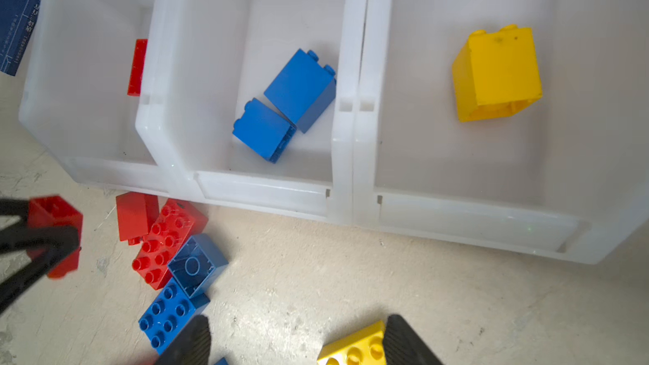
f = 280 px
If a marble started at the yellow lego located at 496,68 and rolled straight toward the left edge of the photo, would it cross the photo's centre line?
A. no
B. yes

B

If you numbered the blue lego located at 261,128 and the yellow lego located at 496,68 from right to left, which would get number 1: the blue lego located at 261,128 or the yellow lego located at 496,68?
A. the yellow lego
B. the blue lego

A

